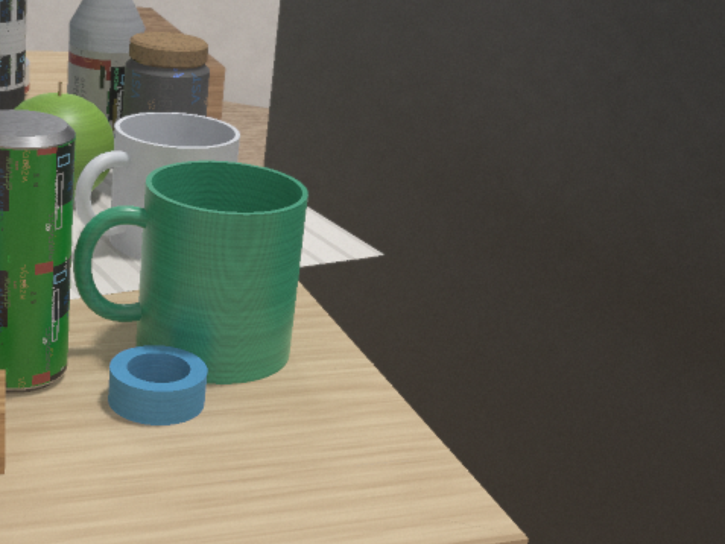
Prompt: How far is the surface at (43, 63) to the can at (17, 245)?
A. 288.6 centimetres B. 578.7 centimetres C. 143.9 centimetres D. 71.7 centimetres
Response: D.

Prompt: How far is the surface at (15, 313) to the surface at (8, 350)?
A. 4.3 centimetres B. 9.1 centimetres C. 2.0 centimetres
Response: C.

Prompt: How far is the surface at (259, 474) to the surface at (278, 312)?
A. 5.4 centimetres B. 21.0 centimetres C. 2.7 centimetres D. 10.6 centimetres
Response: D.

